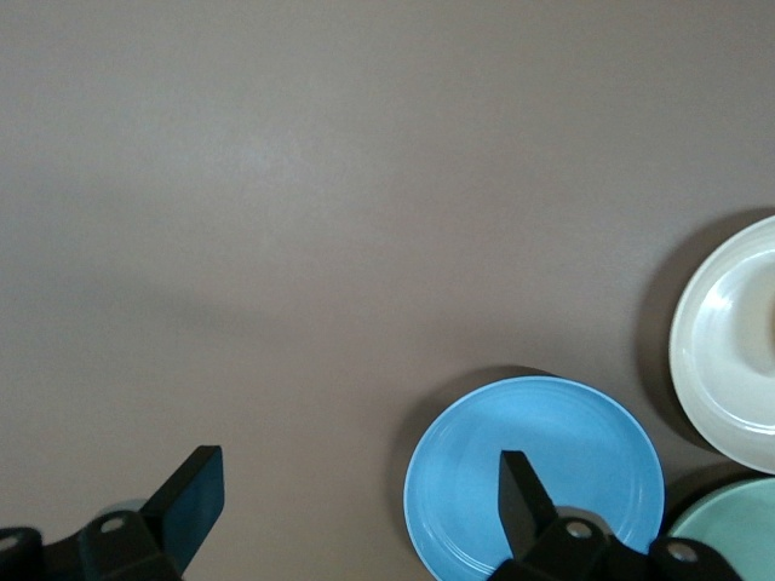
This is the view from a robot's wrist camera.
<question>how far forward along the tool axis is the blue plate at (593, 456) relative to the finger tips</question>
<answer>approximately 198 mm</answer>
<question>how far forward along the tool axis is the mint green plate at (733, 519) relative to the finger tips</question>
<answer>approximately 194 mm</answer>
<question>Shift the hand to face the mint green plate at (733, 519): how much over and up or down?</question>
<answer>281 mm right / 133 mm down</answer>
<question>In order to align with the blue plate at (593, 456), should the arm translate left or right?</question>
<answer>right</answer>
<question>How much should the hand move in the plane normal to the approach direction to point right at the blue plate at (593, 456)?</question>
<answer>170 mm right / 83 mm down</answer>
